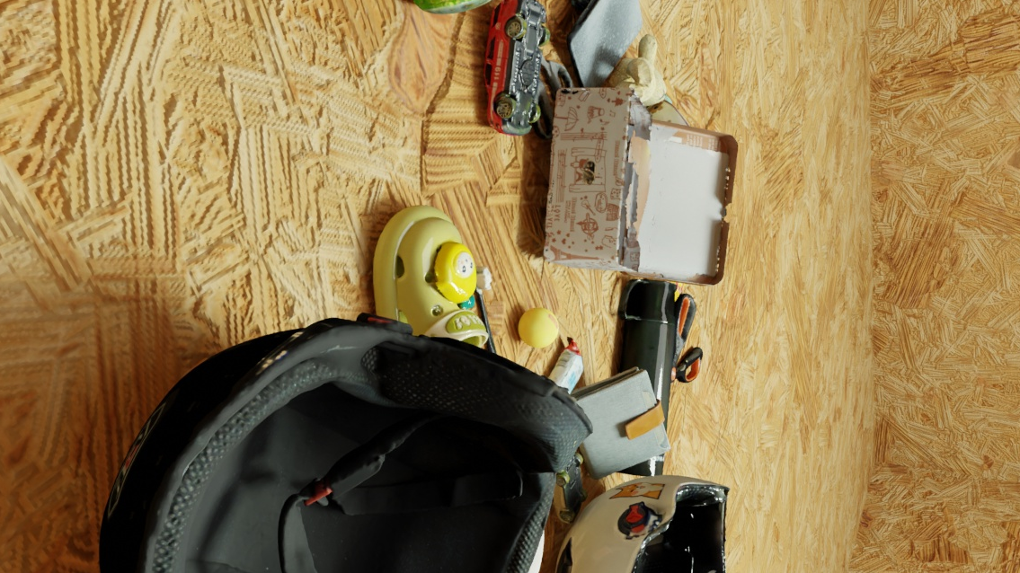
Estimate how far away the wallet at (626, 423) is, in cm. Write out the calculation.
Edge pixels: (602, 381), (634, 466)
Real size across the view ≈ 10.4 cm
Size in pixels = √((634 − 602)² + (466 − 381)²) = 91 px
Focal length ≈ 820 px
Distance from the camera = focal length × real size / size in pixels = 820 × 10.4 / 91 = 93.7 cm
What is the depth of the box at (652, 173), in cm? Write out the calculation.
Edge pixels: (630, 89), (630, 274)
Real size across the view ≈ 20.0 cm
Size in pixels = 274 − 89 = 185 px
Distance from the camera = focal length × real size / size in pixels = 820 × 20.0 / 185 = 88.6 cm
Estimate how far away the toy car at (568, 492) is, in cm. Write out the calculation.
Edge pixels: (574, 453), (574, 519)
Real size across the view ≈ 7.2 cm
Size in pixels = 519 − 453 = 66 px
Distance from the camera = focal length × real size / size in pixels = 820 × 7.2 / 66 = 89.5 cm
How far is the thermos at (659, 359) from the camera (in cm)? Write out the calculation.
Edge pixels: (650, 279), (645, 475)
Real size across the view ≈ 24.6 cm
Size in pixels = √((650 − 645)² + (475 − 279)²) = 196 px
Distance from the camera = focal length × real size / size in pixels = 820 × 24.6 / 196 = 102.9 cm
